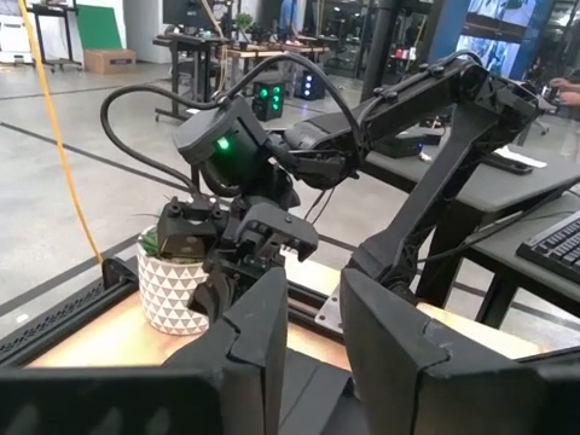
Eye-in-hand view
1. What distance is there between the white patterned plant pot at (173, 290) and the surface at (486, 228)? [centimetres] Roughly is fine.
66
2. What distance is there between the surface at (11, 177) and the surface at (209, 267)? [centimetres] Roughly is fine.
314
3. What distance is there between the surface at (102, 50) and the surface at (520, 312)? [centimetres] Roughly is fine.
598
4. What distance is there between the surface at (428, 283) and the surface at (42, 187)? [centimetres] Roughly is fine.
277
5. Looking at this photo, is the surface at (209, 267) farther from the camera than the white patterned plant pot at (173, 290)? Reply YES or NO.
NO
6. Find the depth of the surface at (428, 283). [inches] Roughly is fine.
36
